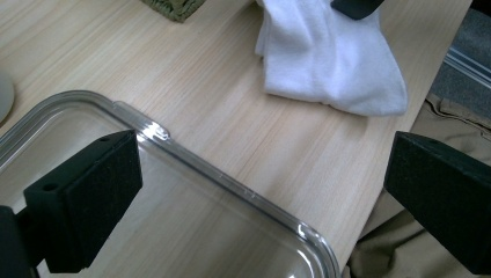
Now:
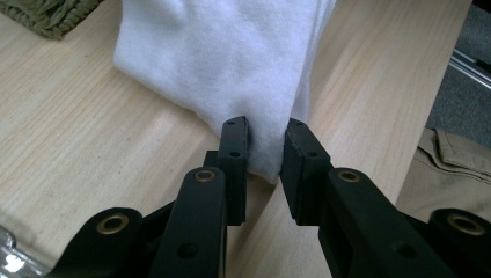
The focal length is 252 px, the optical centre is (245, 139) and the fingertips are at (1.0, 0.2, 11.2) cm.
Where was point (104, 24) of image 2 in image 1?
[208, 14]
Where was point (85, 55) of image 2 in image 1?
[198, 32]
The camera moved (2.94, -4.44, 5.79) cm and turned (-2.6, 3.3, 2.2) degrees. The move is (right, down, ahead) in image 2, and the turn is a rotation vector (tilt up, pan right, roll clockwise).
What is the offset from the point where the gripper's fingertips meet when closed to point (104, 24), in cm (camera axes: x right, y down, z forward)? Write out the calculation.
Match in image 1: (208, 14)
Lens distortion: small
Without the rotation = (208, 14) rotated by (2.6, -3.3, -2.2) degrees = (187, 0)
Parallax in x = 187 - 104 = 83 px
Pixels from centre = 187 - 245 = -58 px
Depth = (focal length * move right - pixels from centre * move ahead) / parallax = (252 * 2.94 - (-58) * 5.79) / 83 = (740.88 - (-335.82)) / 83 = 1076.7 / 83 = 13.0 cm
Right of the camera = (x - centre x) * depth / focal length = (104 - 245) * 13.0 / 252 = -7.3 cm
Down from the camera = (y - centre y) * depth / focal length = (24 - 139) * 13.0 / 252 = -5.9 cm
From the fingertips = (right, down, depth) - fingertips = (-7.3, -5.9, 13.0) - (1.0, 0.2, 11.2) = (-8.3, -6.1, 1.8) cm
Is that point where the fingertips would close? no
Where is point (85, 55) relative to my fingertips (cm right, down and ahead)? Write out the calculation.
Match in image 1: (198, 32)
Lens distortion: small
Without the rotation = (198, 32) rotated by (2.6, -3.3, -2.2) degrees = (177, 19)
Parallax in x = 177 - 85 = 92 px
Pixels from centre = 177 - 245 = -68 px
Depth = (focal length * move right - pixels from centre * move ahead) / parallax = (252 * 2.94 - (-68) * 5.79) / 92 = (740.88 - (-393.72)) / 92 = 1134.6 / 92 = 12.3 cm
Right of the camera = (x - centre x) * depth / focal length = (85 - 245) * 12.3 / 252 = -7.8 cm
Down from the camera = (y - centre y) * depth / focal length = (55 - 139) * 12.3 / 252 = -4.1 cm
From the fingertips = (right, down, depth) - fingertips = (-7.8, -4.1, 12.3) - (1.0, 0.2, 11.2) = (-8.8, -4.3, 1.1) cm
Is that point where the fingertips would close? no
